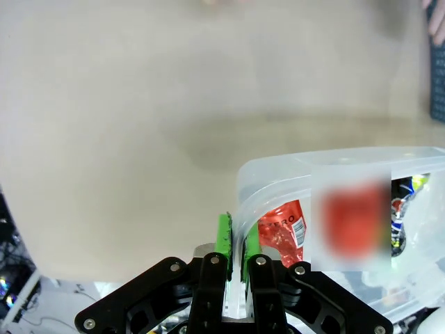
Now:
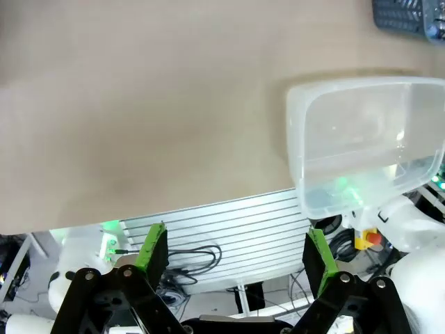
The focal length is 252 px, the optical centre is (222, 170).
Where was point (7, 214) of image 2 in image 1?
[59, 260]
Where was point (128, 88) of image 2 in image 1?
[230, 165]
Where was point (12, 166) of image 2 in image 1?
[79, 218]
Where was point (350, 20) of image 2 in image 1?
[414, 114]
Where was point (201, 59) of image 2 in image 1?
[301, 146]
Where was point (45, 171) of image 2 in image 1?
[120, 229]
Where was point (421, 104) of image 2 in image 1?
out of view
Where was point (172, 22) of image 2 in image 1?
[281, 108]
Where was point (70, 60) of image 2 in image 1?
[172, 126]
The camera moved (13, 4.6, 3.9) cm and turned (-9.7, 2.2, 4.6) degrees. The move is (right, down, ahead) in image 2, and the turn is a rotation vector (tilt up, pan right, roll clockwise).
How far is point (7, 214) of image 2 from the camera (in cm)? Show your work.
Same point in image 1: (59, 260)
Lens distortion: too large to triangulate
Estimated depth ≈ 40.9 cm
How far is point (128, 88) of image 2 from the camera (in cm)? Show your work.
Same point in image 1: (230, 165)
Lens distortion: too large to triangulate
Estimated depth ≈ 33.4 cm
